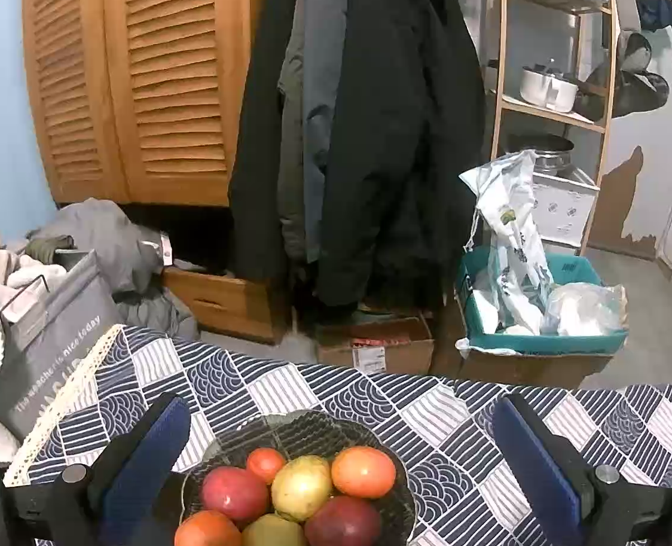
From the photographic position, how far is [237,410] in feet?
1.499

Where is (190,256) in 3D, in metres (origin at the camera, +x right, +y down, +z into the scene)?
(-0.430, -0.050, 1.026)

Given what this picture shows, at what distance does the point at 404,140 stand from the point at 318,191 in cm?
17.3

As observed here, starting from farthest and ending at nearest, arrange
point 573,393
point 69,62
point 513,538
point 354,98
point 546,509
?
1. point 69,62
2. point 354,98
3. point 573,393
4. point 513,538
5. point 546,509

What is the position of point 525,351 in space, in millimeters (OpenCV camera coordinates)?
(345, 140, 593)

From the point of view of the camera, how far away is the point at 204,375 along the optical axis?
491 mm

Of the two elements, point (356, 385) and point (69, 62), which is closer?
point (356, 385)

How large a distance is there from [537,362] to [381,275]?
375 millimetres

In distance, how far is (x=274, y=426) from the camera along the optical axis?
437mm

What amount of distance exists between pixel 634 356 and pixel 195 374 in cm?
137.5

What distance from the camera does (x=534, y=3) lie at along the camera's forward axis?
72.9 centimetres

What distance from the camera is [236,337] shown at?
1.045 m

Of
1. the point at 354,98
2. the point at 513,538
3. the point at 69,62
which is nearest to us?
the point at 513,538

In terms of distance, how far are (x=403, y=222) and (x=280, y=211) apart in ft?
0.794

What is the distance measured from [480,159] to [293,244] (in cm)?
40.8

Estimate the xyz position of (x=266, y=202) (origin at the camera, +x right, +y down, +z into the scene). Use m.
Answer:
(-0.131, -0.135, 0.682)

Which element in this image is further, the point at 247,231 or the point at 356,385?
the point at 247,231

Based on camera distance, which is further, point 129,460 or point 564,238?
point 564,238

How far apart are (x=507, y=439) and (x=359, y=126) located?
54.6 centimetres

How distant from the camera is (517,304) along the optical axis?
644 millimetres

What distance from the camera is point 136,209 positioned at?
946 mm

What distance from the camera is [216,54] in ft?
1.990

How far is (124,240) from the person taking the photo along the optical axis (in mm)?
755
